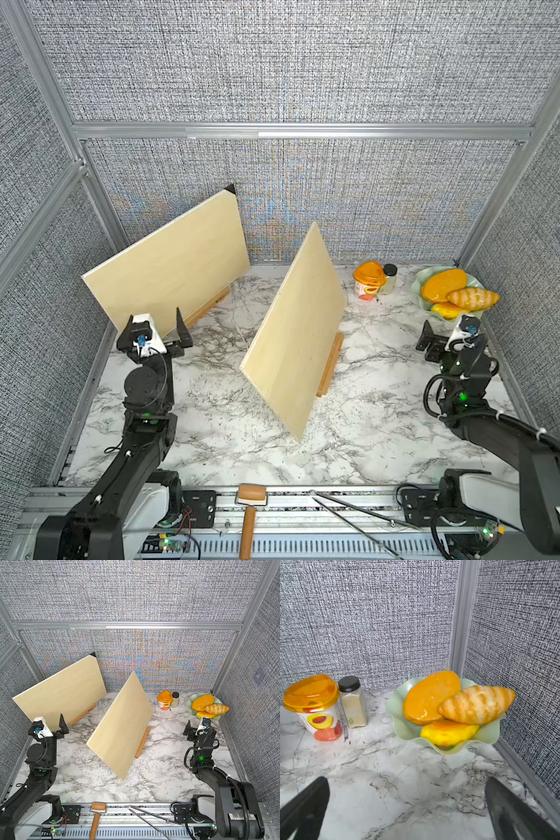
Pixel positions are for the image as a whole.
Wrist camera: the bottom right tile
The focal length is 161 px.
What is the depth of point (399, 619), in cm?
41.8
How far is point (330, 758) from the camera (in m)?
0.316
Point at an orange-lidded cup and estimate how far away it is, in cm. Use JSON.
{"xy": [314, 708], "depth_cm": 28.5}
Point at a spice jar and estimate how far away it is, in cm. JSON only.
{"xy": [353, 703], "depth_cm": 34.2}
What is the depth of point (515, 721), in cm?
35.7
